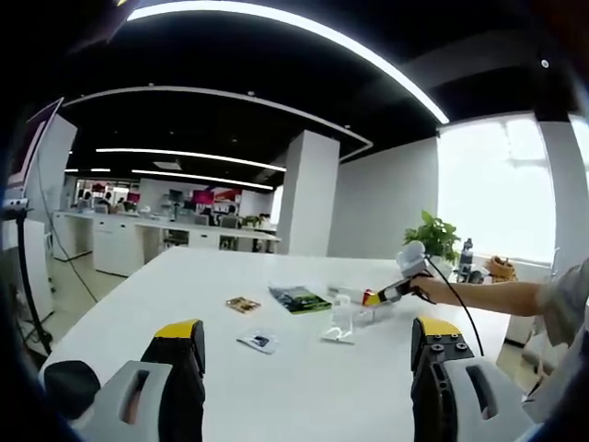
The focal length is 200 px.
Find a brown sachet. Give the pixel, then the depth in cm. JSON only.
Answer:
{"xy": [243, 304], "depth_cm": 40.3}

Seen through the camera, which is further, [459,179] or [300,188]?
[300,188]

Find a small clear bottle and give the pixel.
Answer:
(342, 311)

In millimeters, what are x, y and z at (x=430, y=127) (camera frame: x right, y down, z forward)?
(1959, -1616, 2224)

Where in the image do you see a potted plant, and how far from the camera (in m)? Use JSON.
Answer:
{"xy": [434, 235], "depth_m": 0.915}

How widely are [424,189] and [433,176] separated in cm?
23.4

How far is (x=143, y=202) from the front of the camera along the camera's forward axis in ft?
13.437

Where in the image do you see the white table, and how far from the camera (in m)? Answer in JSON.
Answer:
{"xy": [184, 285], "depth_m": 0.417}

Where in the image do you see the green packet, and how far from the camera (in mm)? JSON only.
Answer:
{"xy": [299, 297], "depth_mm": 500}

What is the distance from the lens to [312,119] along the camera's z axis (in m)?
2.596

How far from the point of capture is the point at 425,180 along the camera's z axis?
92.54 inches

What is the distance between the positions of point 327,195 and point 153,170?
4843 millimetres

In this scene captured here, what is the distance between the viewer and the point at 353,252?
3.575 metres

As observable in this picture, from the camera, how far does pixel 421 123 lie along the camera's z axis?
7.461 ft

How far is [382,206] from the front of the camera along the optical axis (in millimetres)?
3090

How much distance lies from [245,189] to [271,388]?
5.299 meters

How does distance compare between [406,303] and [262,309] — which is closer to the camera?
[262,309]

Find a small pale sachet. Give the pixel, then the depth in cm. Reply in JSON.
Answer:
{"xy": [259, 341], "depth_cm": 27.4}

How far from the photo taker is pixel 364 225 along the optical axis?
11.217 feet

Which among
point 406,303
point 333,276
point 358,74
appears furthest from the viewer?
point 358,74

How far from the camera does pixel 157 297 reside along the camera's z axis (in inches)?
12.28

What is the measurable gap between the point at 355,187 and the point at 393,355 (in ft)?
12.489

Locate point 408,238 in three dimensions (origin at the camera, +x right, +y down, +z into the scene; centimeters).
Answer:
(64.8, 3.7, 108.8)
